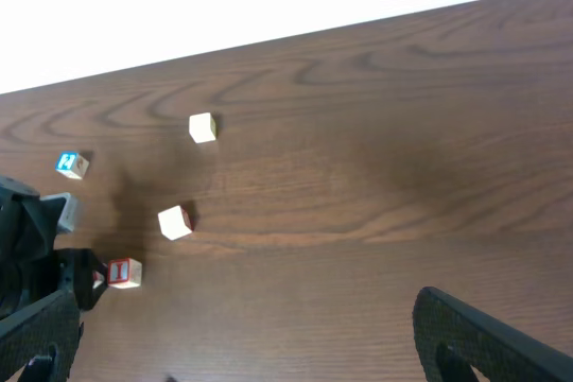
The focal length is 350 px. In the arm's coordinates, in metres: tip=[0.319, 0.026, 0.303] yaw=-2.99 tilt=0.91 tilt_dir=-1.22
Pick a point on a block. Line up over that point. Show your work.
Block: at (174, 219)
Where the gripper would land: (312, 348)
Offset right in the picture ≈ -0.156 m
Offset up in the picture ≈ 0.147 m
Picture right, in the arm's axes = (cos(yaw), sin(yaw)) = (cos(-2.99), sin(-2.99)) = (-0.989, -0.151)
Picture up, in the arm's axes = (-sin(yaw), cos(yaw)) = (0.151, -0.989)
Move = offset right × picture right + offset up × picture up = -0.156 × (-0.989, -0.151) + 0.147 × (0.151, -0.989) = (0.176, -0.122) m
New position = tip + move = (0.319, 0.026) + (0.176, -0.122) = (0.495, -0.096) m
Length of the move = √(0.176² + (-0.122)²) = 0.214 m
Already lined up (within 0.02 m)? 0.214 ≥ 0.02, so no
